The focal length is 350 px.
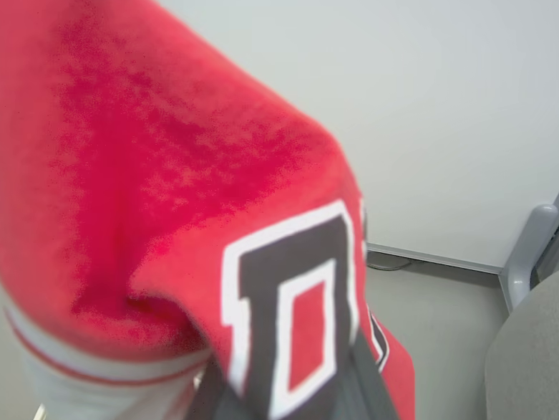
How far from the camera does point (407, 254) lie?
721mm

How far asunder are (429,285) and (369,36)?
1.698 ft

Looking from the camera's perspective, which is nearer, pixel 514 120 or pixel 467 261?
pixel 514 120

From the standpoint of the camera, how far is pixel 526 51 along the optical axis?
454 millimetres

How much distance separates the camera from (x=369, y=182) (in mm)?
646

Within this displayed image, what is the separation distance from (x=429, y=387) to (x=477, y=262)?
0.874 feet

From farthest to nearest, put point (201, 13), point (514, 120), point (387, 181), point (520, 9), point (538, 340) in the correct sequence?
1. point (387, 181)
2. point (201, 13)
3. point (514, 120)
4. point (520, 9)
5. point (538, 340)

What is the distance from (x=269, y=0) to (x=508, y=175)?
473 mm

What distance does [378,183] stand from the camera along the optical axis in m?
0.643

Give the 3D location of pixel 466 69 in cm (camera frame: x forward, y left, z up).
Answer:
(49.1, -27.0, 20.3)

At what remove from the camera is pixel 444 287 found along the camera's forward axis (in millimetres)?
737

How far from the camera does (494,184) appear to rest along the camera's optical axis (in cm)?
57.5

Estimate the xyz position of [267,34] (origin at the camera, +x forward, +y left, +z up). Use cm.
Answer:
(55.1, 1.9, 27.7)

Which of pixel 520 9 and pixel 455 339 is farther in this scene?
pixel 455 339

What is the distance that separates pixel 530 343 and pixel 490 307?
36.9 centimetres

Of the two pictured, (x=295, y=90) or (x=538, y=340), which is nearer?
(x=538, y=340)

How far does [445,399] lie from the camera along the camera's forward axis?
0.549 m

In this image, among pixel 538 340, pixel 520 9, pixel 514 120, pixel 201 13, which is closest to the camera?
pixel 538 340

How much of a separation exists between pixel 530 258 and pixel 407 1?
0.509m

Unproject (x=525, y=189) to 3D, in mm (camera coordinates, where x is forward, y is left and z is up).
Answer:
(564, -414, 35)

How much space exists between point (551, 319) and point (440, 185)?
1.011 feet

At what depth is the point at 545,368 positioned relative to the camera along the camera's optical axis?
319mm

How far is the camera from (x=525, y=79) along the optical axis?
473mm
